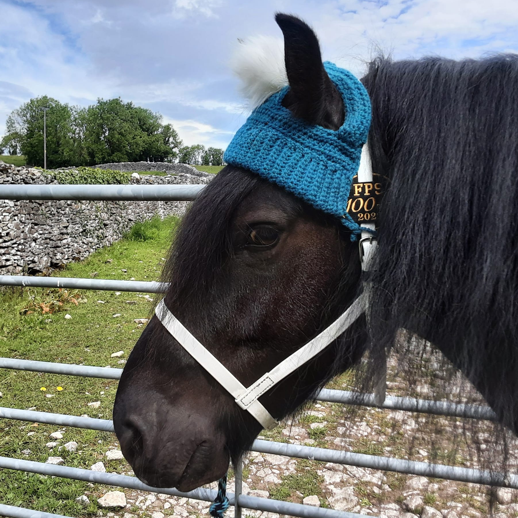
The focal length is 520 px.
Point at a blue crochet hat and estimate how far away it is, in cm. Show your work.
Pixel: (307, 147)
Endpoints: (224, 156), (365, 141)
Span in the image = √((365 - 224)² + (156 - 141)²) = 142 px
Real span ≈ 17.5 cm
Depth = focal length × real span / span in the image = 520 × 17.5 / 142 = 64.1 cm
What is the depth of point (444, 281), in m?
0.615
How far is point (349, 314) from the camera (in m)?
0.671
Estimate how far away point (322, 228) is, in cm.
65.3
